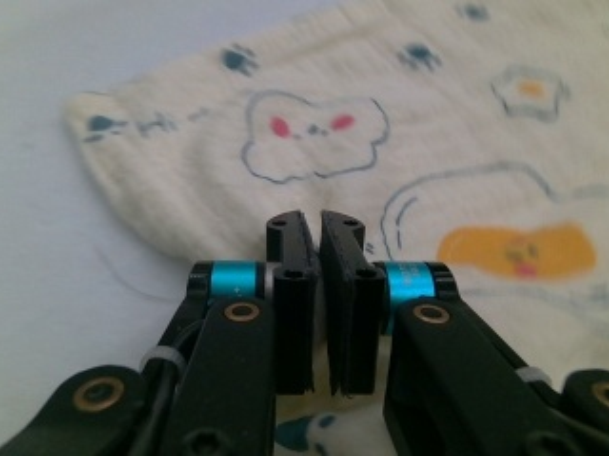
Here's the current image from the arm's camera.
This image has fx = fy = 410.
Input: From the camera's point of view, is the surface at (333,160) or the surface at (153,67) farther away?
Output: the surface at (153,67)
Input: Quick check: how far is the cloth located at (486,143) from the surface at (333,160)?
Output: 5.8 cm
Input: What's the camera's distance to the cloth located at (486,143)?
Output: 16.0 cm
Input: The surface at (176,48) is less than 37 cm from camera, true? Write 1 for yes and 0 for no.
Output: 1
